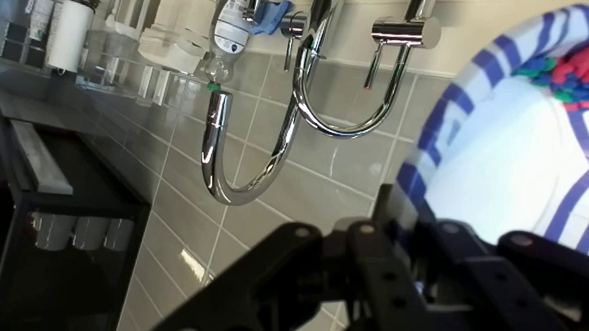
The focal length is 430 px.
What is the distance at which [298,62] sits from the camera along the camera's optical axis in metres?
0.673

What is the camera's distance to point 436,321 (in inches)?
3.17

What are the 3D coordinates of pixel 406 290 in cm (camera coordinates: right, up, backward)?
(2.4, -2.7, -9.0)

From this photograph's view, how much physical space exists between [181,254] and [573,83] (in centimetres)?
106.4

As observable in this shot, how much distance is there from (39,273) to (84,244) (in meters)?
0.127

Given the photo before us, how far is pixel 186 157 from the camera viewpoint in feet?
3.853

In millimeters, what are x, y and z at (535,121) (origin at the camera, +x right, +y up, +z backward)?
(105, 19, -182)

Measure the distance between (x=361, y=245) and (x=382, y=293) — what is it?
2.3 centimetres

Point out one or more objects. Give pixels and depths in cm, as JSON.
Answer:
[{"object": "white plate", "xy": [498, 157], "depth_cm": 18.2}]

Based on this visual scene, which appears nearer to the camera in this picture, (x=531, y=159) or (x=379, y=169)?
(x=531, y=159)

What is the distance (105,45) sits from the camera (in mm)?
1984

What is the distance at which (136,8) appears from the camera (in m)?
1.285

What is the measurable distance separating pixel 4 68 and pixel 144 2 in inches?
64.72

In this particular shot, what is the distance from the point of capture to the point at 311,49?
716 mm

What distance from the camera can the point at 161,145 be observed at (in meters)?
1.331

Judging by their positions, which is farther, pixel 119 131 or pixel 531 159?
pixel 119 131

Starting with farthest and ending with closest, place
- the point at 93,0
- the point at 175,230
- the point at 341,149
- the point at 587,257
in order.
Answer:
the point at 93,0
the point at 175,230
the point at 341,149
the point at 587,257

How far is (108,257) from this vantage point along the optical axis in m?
1.277
